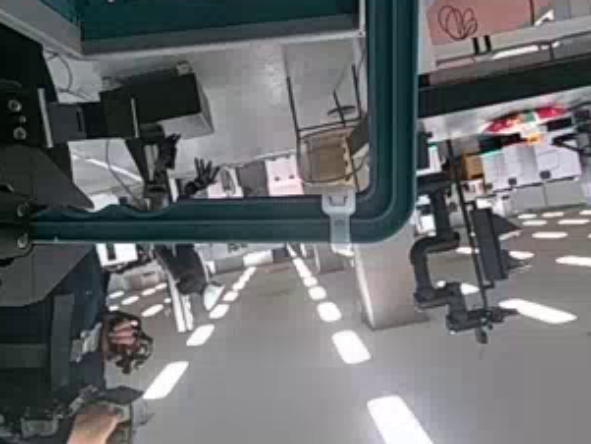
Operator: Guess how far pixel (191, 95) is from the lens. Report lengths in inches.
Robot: Estimated at 94.4 in.
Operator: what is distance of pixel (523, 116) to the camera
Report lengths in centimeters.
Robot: Approximately 168.8 cm.
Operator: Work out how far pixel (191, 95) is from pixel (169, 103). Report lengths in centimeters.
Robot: I get 13.3 cm.
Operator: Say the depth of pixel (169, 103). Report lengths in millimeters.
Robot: Estimated at 2402 mm.
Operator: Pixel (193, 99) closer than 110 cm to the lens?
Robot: no
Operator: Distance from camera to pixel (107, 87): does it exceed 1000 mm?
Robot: yes
